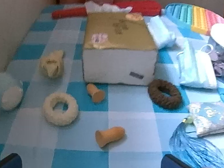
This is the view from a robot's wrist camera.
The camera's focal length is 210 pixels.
* **nearer item, the cream knot at (51, 63) vs the pale blue ball at (3, 95):** pale blue ball
* **width of the cream scrunchie at (60, 108) (mm):** 42
* **deeper of the cream scrunchie at (60, 108) and the red strip at (138, 7):** red strip
* **the brown scrunchie at (164, 94) camera range (mm):** 277
